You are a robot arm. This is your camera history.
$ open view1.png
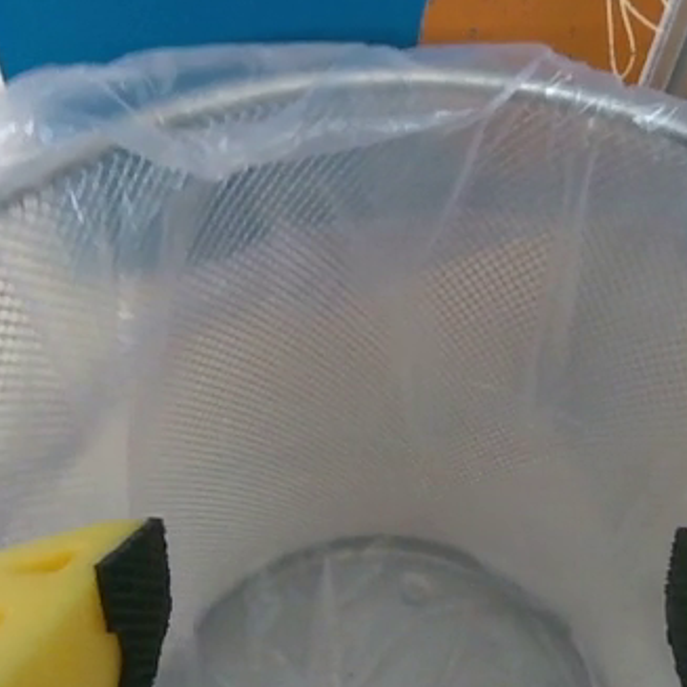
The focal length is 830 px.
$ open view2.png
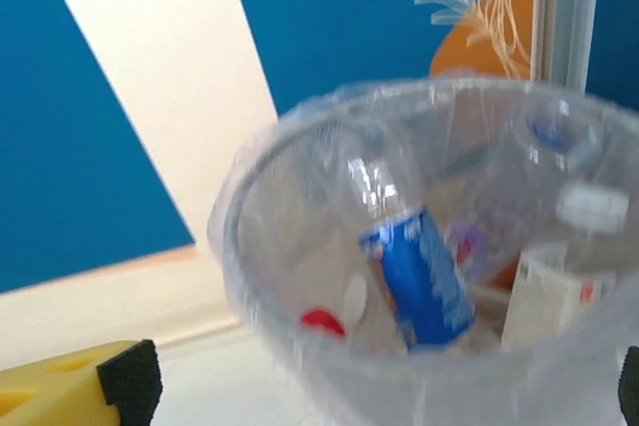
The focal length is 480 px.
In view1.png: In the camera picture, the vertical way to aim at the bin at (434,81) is up.
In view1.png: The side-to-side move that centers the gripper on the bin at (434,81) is 0.4 centimetres to the right.
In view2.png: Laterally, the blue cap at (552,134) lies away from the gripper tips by 12.0 centimetres to the right.
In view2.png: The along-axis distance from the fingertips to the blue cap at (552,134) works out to 26.2 centimetres.
